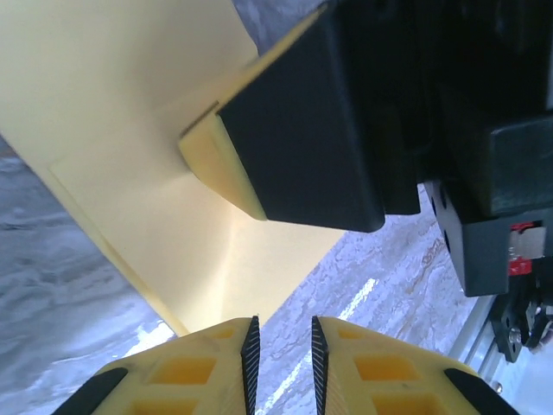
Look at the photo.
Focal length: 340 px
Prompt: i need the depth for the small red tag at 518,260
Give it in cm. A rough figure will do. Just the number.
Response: 7

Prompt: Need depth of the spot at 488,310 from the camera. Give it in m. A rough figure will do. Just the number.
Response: 0.31

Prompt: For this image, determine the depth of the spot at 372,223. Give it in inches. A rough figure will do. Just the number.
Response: 4

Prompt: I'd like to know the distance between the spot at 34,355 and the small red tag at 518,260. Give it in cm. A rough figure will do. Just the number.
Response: 13

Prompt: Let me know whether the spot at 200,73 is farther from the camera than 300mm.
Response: no

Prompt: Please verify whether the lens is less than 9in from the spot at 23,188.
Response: yes

